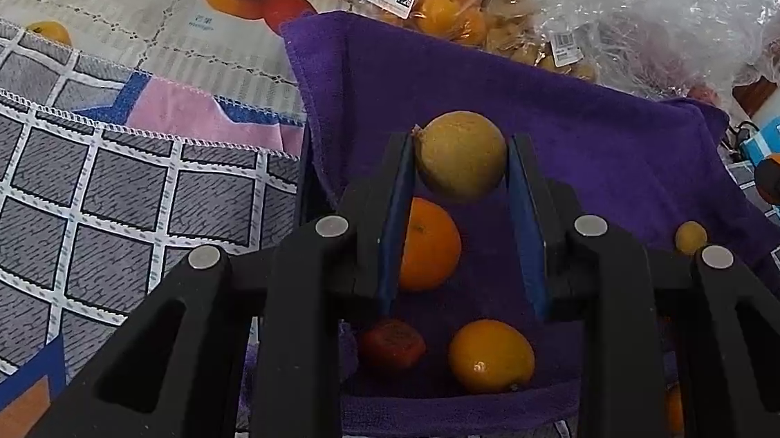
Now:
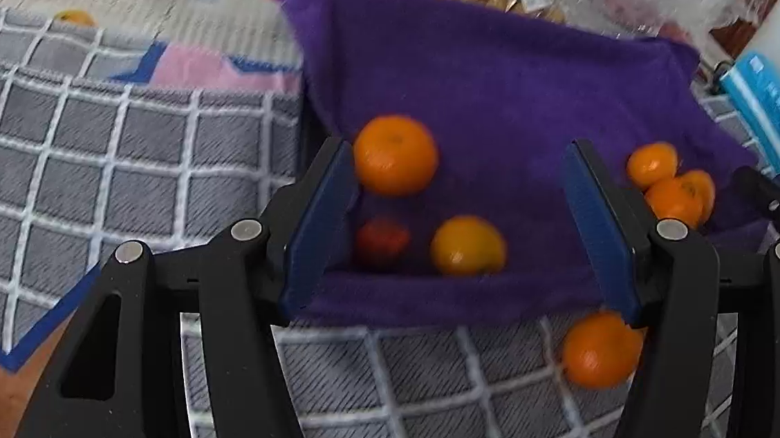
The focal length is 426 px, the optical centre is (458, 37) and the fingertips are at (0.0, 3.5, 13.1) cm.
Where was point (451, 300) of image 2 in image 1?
[472, 418]
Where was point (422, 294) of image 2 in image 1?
[441, 413]
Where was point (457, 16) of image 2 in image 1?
[485, 70]
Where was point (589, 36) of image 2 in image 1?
[621, 97]
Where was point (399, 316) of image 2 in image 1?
[411, 432]
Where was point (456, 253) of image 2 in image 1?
[478, 362]
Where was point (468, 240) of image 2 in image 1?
[491, 348]
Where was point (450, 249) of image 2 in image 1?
[472, 358]
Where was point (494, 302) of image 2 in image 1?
[517, 414]
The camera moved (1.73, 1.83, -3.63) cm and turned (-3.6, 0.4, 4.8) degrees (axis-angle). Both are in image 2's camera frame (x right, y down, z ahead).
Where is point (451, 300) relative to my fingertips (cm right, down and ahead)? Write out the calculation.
Match in image 1: (472, 418)
Lens distortion: too large to triangulate
Depth ≈ 14.5 cm
Right of the camera ≈ -0.2 cm
Down from the camera ≈ 10.4 cm
From the fingertips = (right, down, depth) - fingertips = (-0.2, 10.4, 14.5) - (0.0, 3.5, 13.1) = (-0.2, 6.9, 1.4) cm
Would closing now pinch that exact spot? no
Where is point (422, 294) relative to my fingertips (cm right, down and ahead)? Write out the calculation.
Match in image 1: (441, 413)
Lens distortion: too large to triangulate
Depth ≈ 13.9 cm
Right of the camera ≈ -1.4 cm
Down from the camera ≈ 9.7 cm
From the fingertips = (right, down, depth) - fingertips = (-1.4, 9.7, 13.9) - (0.0, 3.5, 13.1) = (-1.4, 6.2, 0.8) cm
Would closing now pinch that exact spot? no
